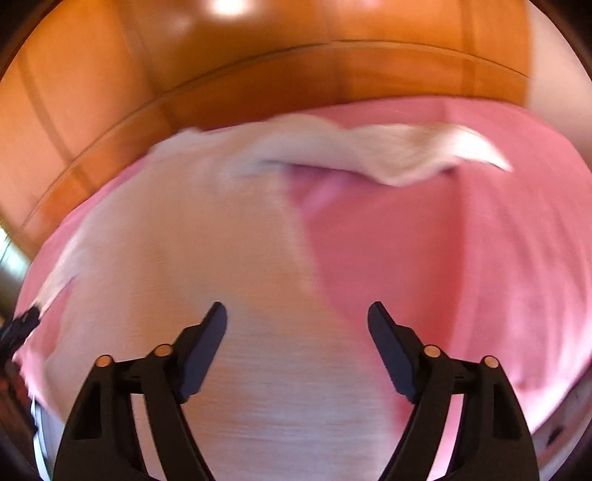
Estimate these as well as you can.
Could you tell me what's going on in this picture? A pale cream piece of fabric that looks like a long-sleeved garment is spread over a pink surface, with a curved wooden panel behind it and black gripper fingers in front.
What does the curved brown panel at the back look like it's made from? Polished wood
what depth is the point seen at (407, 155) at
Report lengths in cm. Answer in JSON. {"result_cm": 22.5}
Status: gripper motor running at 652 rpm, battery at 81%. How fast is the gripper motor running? The gripper motor is running at 652 rpm.
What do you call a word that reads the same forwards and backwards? It's called a palindrome.
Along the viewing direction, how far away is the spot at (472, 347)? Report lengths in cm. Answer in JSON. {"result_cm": 12.5}
